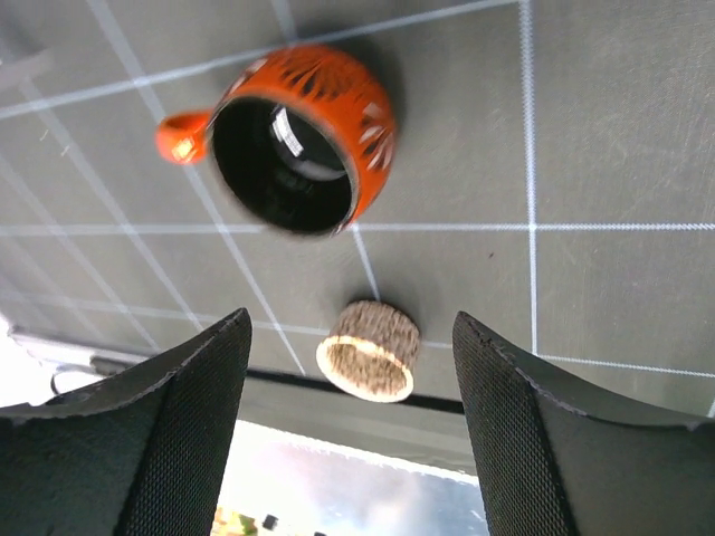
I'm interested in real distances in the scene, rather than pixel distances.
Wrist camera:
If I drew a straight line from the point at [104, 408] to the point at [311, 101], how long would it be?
about 5.1 inches
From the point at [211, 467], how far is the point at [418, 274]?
about 7.7 inches
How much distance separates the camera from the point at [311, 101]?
about 6.5 inches
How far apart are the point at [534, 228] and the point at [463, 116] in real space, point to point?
about 2.8 inches
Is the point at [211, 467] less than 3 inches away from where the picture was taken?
nope
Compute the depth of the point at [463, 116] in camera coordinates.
about 8.1 inches
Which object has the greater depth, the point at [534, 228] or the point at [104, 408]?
the point at [534, 228]
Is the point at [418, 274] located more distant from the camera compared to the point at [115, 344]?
nope
